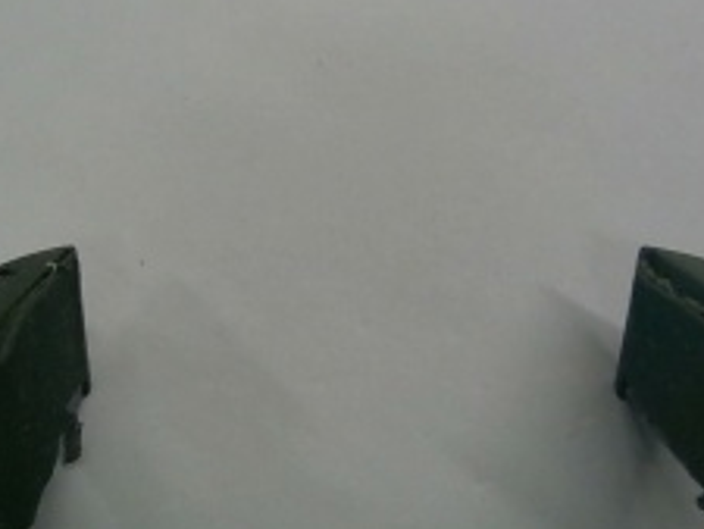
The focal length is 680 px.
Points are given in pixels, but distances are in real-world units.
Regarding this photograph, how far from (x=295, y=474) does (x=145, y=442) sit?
23 millimetres

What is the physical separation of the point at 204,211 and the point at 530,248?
0.058m

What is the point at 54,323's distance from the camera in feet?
0.264

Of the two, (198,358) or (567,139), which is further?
(567,139)

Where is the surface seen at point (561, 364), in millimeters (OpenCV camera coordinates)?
(33, 16, 113)

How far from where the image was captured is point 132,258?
11.4 centimetres

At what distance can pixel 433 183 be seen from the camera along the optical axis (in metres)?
0.126

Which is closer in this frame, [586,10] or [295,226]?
[295,226]

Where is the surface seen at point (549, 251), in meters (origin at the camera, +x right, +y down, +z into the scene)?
(0.034, -0.002, 0.121)

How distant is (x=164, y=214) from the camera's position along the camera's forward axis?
0.118 m

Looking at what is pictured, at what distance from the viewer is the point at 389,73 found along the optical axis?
13.6 centimetres

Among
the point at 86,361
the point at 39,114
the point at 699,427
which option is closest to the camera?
the point at 699,427

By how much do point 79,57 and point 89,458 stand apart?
0.263 feet

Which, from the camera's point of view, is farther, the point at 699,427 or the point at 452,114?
the point at 452,114

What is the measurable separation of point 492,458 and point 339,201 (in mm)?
50

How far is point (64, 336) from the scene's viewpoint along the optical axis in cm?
8.4

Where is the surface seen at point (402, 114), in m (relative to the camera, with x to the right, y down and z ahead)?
(0.009, -0.029, 0.132)

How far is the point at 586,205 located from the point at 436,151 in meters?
0.029

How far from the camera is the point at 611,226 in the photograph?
125mm

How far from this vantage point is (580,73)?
14.0 cm

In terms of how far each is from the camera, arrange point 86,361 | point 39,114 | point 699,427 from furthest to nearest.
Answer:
point 39,114
point 86,361
point 699,427

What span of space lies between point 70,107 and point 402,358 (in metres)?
0.079

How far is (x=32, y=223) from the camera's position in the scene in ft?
0.378
